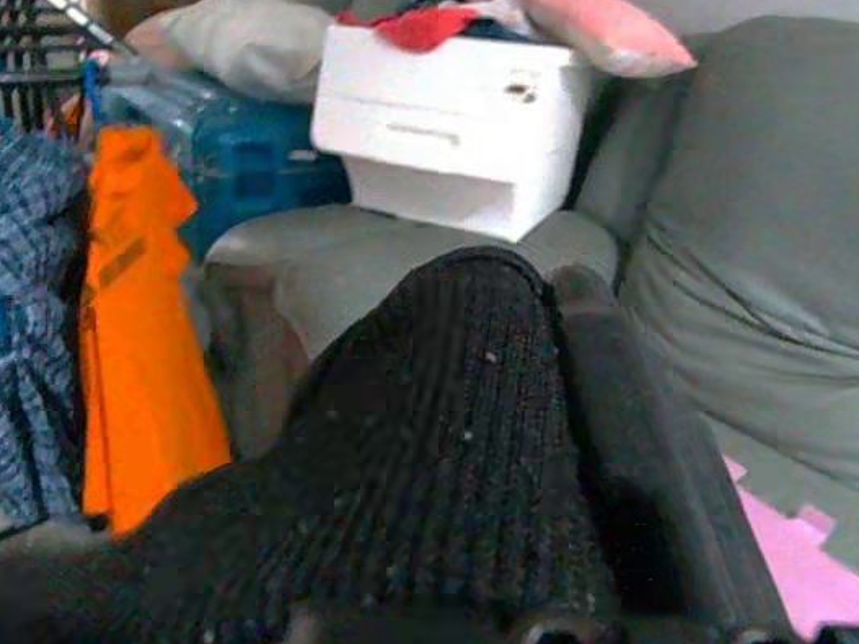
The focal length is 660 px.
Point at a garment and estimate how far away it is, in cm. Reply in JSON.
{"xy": [13, 362], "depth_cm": 55.4}
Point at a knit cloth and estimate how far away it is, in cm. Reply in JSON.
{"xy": [419, 485], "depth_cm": 8.0}
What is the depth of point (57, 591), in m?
0.07
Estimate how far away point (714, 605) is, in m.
0.07
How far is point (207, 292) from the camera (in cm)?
94.3
